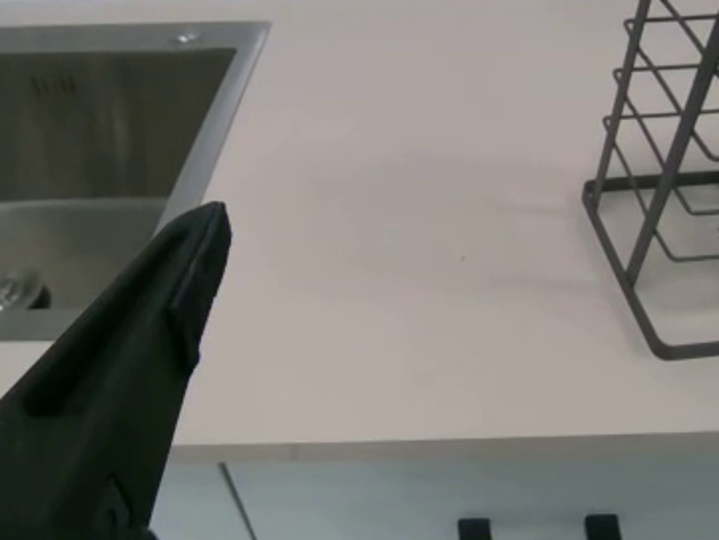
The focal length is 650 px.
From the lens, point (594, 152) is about 479 mm away.
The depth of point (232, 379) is 354 mm.
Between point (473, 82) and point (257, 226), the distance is 251 mm.
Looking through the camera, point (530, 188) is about 454 mm away.
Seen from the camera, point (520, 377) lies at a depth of 338 mm.
